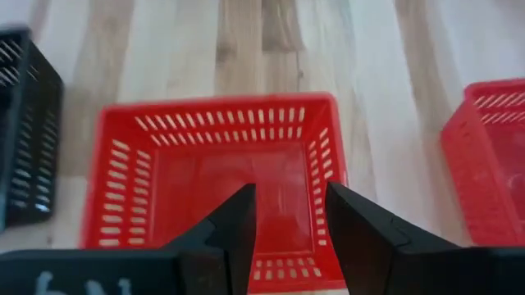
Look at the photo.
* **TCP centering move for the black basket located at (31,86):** 188 mm to the left, then 31 mm up
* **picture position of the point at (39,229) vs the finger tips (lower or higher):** lower
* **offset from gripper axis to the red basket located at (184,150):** 79 mm to the left, then 22 mm down
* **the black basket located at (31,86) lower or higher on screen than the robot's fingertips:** higher
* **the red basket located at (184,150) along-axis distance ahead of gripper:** 112 mm
